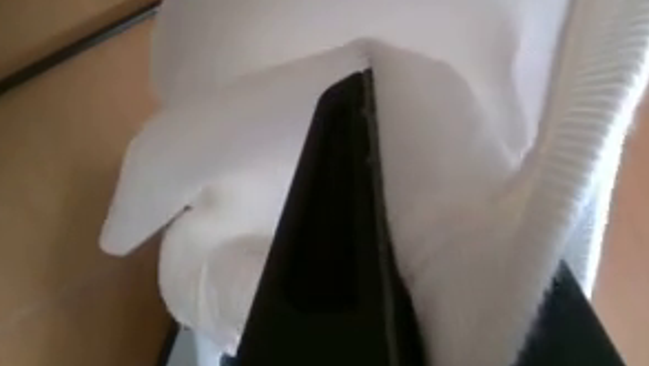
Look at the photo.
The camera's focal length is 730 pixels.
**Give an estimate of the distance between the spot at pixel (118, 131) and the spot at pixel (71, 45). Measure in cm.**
16.1 centimeters

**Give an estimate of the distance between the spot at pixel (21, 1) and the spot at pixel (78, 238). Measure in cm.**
40.0 centimeters

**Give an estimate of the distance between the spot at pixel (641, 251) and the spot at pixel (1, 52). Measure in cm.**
121.5 centimeters

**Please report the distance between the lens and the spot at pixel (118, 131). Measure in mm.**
1208 millimeters

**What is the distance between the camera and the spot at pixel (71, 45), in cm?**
119.1 centimeters

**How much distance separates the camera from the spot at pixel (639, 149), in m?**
1.414 meters

